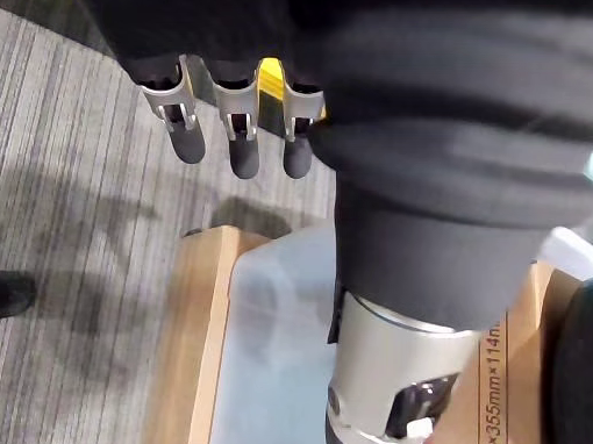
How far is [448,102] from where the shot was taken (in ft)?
0.17

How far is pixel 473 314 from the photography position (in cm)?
7.5

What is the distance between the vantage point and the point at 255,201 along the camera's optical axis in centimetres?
70.2

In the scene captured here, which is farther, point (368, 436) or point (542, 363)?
point (542, 363)

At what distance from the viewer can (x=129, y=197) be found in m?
0.58

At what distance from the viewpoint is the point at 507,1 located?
44 millimetres

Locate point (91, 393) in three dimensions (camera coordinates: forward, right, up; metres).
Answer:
(0.522, -0.293, -0.245)

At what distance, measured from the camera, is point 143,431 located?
0.55 meters

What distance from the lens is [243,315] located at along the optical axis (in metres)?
0.51

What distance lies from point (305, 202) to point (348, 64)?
719 mm

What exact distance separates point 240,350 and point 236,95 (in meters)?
0.42

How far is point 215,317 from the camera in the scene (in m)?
0.55

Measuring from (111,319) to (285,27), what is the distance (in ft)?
1.92

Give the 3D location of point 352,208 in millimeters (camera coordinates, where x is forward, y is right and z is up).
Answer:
(78, 12, 3)

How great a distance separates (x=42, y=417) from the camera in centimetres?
49.1

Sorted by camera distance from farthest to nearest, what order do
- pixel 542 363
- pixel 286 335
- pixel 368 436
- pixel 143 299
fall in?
pixel 143 299 → pixel 286 335 → pixel 542 363 → pixel 368 436

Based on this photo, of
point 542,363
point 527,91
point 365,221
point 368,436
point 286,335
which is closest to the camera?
point 527,91

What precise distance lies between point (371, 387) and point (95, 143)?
0.59 meters

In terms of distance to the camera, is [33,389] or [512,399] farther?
[33,389]

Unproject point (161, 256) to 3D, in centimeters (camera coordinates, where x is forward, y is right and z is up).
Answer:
(59.3, -22.2, -5.7)

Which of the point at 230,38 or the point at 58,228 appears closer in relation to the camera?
the point at 230,38

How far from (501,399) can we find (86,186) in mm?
579

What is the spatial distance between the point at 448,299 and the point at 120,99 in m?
0.64
